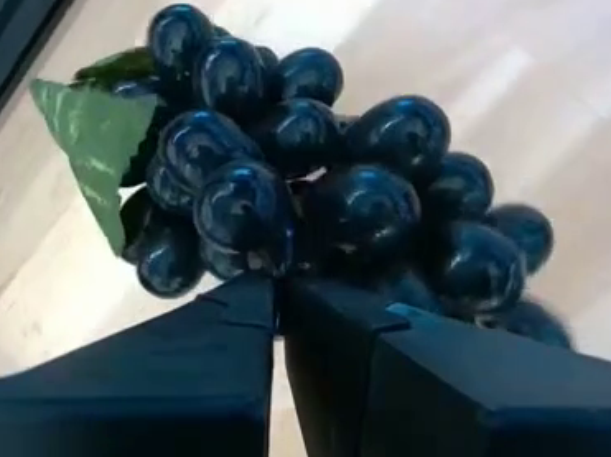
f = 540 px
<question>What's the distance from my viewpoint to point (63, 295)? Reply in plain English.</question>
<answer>Point (63, 295) sits about 24.2 centimetres away.</answer>
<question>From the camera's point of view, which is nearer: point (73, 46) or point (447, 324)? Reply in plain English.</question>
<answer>The nearer one is point (447, 324).</answer>
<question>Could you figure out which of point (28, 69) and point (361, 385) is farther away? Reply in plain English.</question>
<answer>Point (28, 69) is more distant.</answer>
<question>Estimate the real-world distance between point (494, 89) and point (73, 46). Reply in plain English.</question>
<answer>Estimated: 17.2 centimetres.</answer>
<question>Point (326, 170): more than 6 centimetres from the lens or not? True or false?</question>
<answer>True.</answer>
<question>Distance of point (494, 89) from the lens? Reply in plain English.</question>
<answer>Estimated at 20.8 centimetres.</answer>
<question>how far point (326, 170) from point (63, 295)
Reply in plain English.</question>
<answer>They're about 17.9 centimetres apart.</answer>
